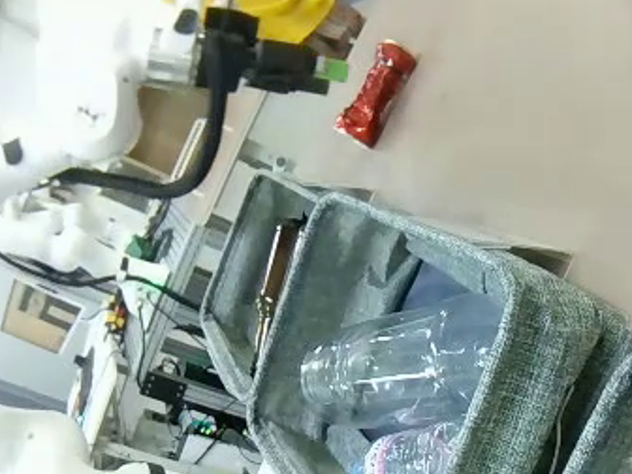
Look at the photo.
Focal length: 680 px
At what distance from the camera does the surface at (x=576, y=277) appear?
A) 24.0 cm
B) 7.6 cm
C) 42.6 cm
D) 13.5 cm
C
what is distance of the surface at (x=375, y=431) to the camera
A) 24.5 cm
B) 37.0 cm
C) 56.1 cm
C
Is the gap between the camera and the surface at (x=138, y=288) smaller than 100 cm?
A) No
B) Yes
A
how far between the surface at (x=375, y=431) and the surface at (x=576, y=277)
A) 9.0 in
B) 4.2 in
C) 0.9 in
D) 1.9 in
A
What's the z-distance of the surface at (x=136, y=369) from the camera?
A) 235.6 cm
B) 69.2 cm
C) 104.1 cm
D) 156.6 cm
A
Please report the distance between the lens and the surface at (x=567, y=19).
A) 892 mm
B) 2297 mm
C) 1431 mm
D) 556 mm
D
